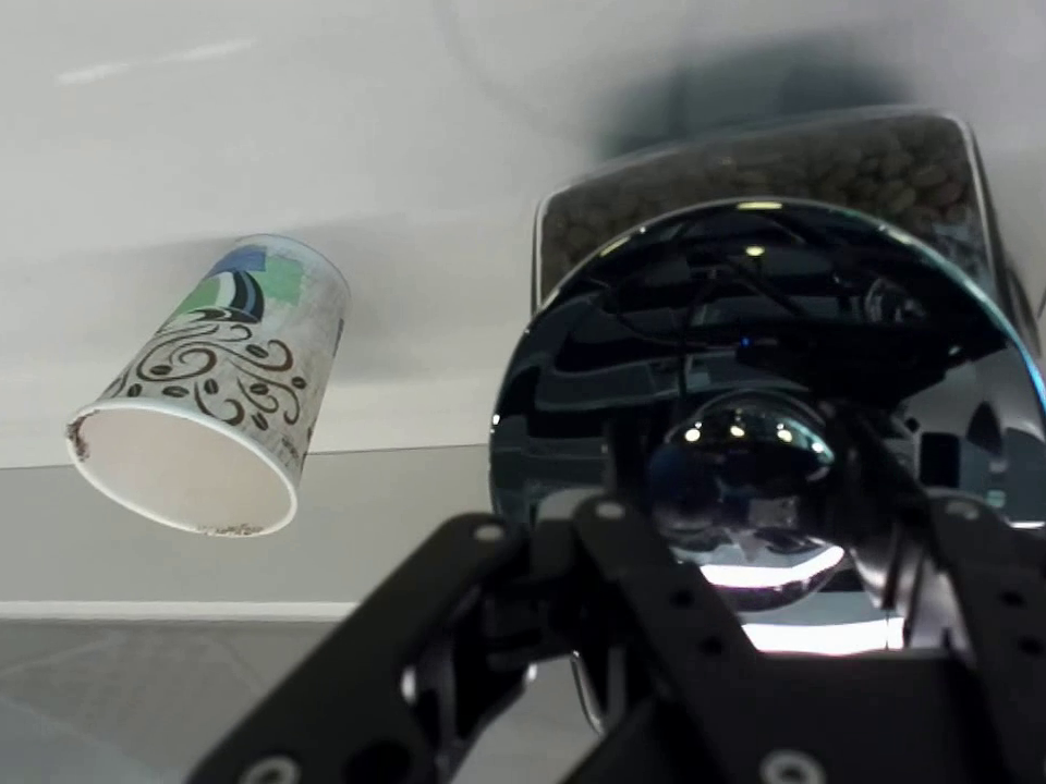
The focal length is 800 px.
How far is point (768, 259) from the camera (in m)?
0.174
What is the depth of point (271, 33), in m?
0.289
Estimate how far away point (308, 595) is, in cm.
42.6
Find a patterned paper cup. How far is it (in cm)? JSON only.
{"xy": [221, 381], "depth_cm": 29.5}
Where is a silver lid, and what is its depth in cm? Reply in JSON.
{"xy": [756, 288], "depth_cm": 17.5}
